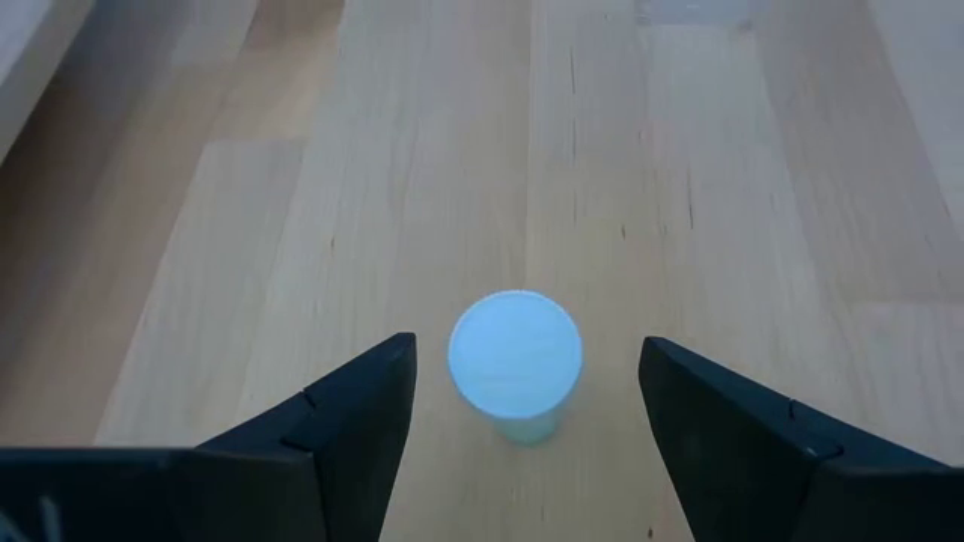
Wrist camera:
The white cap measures 2.5 cm across.
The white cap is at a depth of 9.4 cm.
